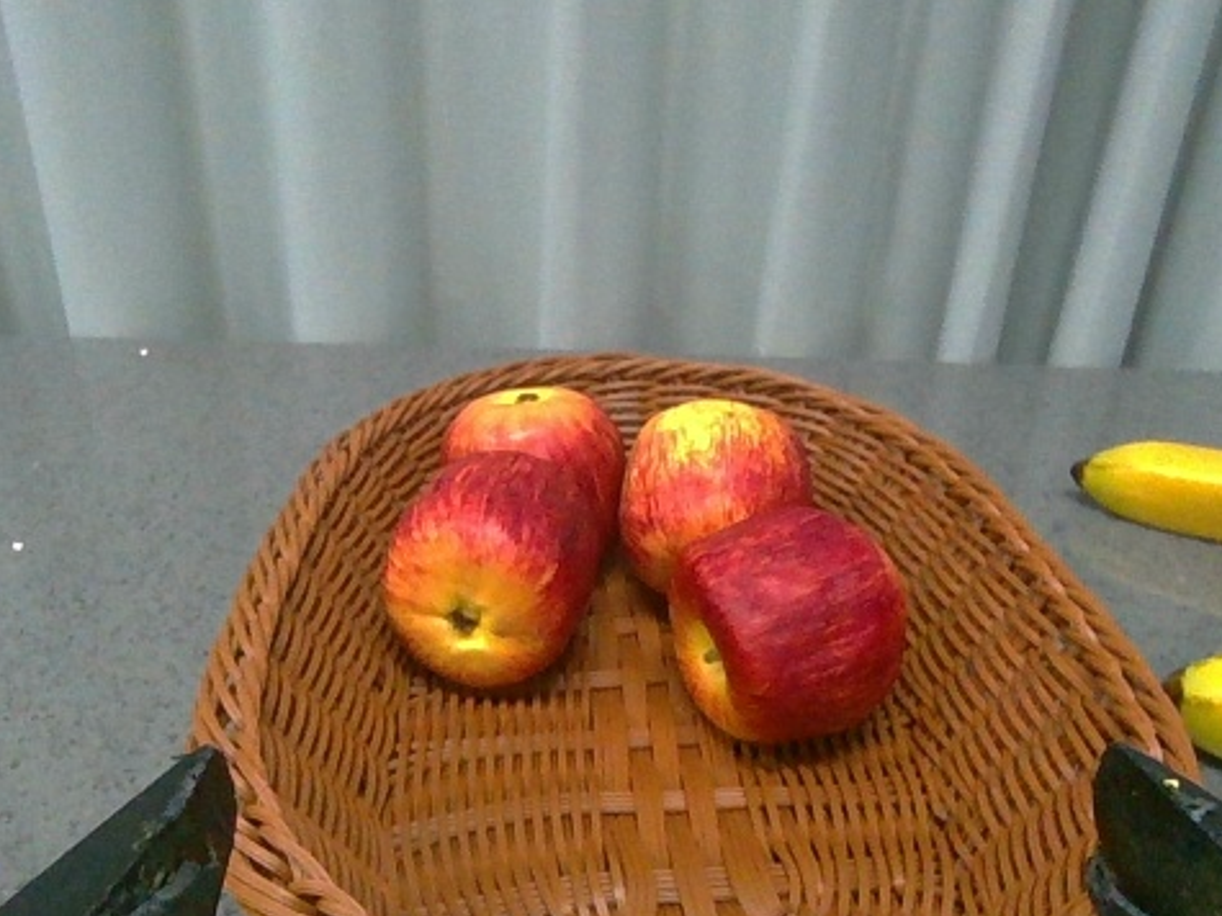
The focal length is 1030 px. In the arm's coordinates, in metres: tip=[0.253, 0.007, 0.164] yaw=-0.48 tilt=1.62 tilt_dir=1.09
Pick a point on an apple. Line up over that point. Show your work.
Apple: at (788, 598)
Where the gripper would land: below the picture
Offset right in the picture: about 0.057 m
Offset up in the picture: about 0.165 m
Picture right, in the arm's axes = (cos(yaw), sin(yaw)) = (cos(-0.48), sin(-0.48)) = (0.887, -0.462)
Picture up, in the arm's axes = (-sin(yaw), cos(yaw)) = (0.462, 0.887)
Move = offset right * picture right + offset up * picture up = 0.057 * (0.887, -0.462) + 0.165 * (0.462, 0.887) = (0.127, 0.120) m
New position = tip + move = (0.253, 0.007) + (0.127, 0.120) = (0.380, 0.127) m
Length of the move = sqrt(0.127^2 + 0.120^2) = 0.175 m
Lined up before moving (within 0.02 m)? 0.175 >= 0.02, so no
